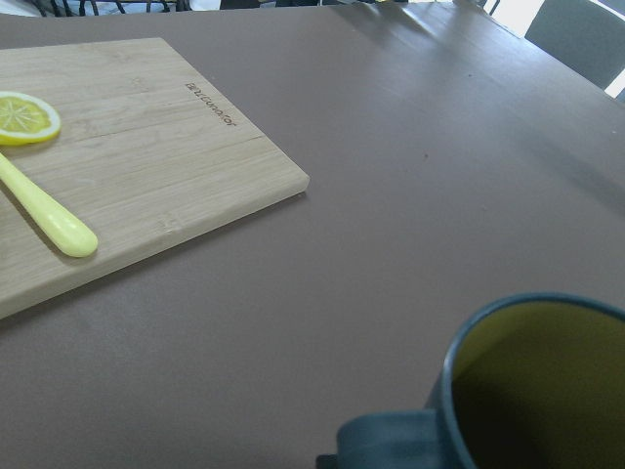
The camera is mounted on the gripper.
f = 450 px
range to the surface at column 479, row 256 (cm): 44.9
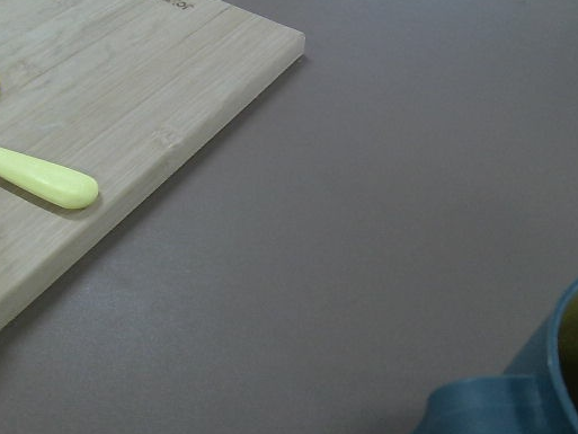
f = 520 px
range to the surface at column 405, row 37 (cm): 41.7
